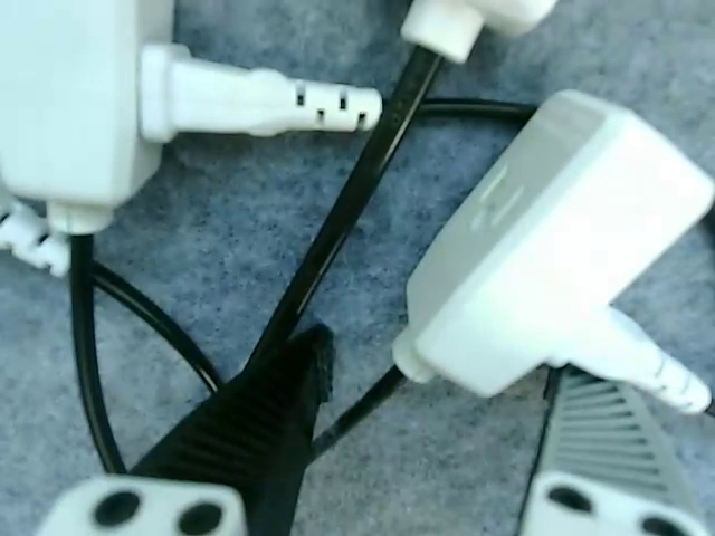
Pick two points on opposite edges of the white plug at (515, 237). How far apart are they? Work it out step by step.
Real size: about 3.0 cm
Opposite edges: (468, 196), (599, 312)
Size in the image = sqrt((599 - 468)^2 + (312 - 196)^2) = 175 px
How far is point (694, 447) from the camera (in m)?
0.117
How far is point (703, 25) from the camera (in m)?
0.084
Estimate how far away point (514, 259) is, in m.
0.073
